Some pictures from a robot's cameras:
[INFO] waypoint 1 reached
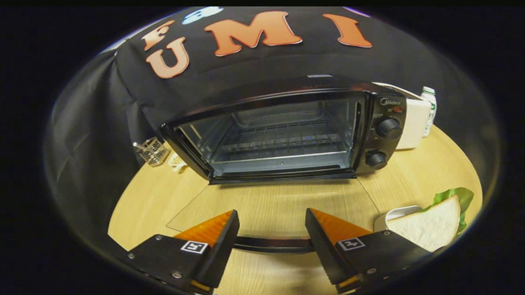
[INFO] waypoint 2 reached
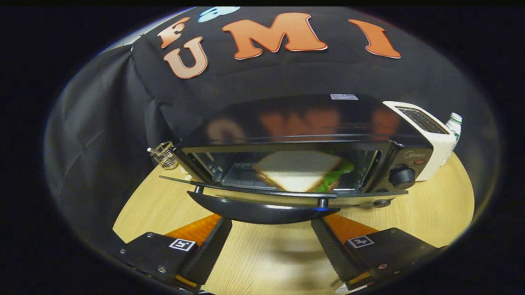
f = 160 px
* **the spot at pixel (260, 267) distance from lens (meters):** 0.193
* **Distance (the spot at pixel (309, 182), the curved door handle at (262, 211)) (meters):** 0.161
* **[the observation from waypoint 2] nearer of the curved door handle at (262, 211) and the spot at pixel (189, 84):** curved door handle at (262, 211)
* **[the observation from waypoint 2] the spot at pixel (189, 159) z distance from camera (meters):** 0.268
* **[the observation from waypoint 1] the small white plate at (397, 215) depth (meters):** 0.141
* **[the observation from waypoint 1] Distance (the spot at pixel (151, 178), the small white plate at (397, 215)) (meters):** 0.718
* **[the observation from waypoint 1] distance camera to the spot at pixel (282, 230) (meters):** 0.208
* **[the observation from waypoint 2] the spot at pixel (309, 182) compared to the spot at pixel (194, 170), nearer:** spot at pixel (309, 182)
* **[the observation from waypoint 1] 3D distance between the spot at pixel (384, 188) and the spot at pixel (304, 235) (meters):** 0.172
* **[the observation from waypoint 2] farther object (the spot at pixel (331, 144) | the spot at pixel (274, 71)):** spot at pixel (274, 71)
